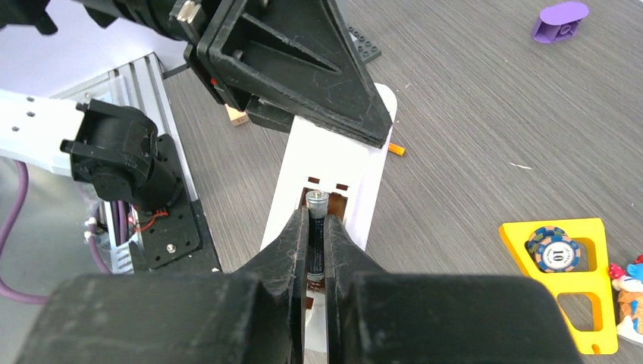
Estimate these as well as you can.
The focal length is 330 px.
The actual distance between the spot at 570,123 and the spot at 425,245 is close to 9.8 inches.
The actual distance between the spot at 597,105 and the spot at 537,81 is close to 3.0 inches.
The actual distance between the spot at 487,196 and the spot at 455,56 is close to 9.2 inches.
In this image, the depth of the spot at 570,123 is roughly 16.1 inches.
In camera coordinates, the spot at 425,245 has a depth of 14.4 inches.
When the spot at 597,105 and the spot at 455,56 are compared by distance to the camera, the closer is the spot at 597,105.
